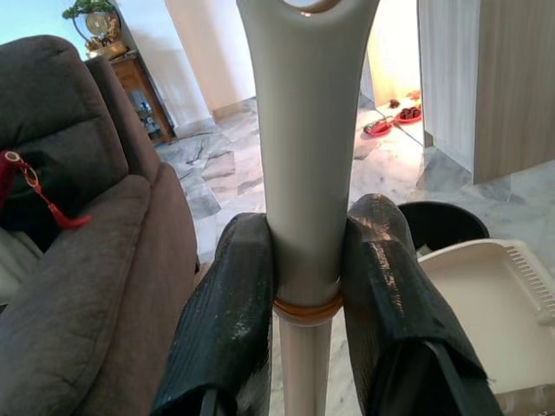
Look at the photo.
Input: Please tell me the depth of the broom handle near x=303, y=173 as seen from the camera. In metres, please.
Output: 0.076 metres.
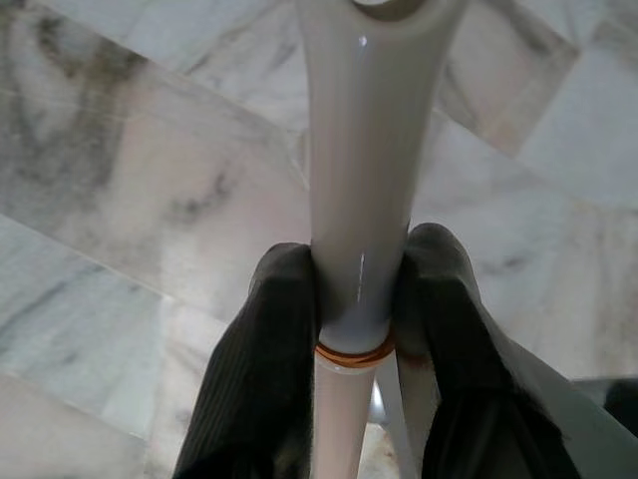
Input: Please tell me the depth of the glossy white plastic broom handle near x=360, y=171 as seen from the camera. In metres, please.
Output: 0.069 metres.
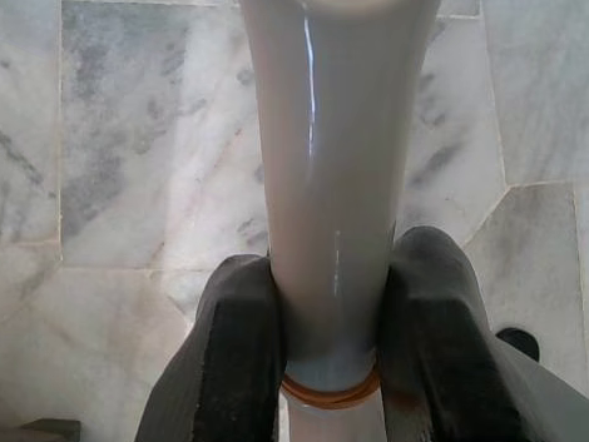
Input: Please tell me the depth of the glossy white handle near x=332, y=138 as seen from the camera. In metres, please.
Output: 0.066 metres.
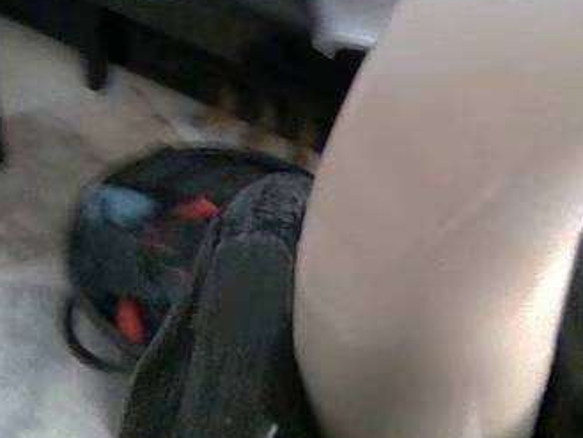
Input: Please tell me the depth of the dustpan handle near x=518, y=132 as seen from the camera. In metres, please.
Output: 0.068 metres.
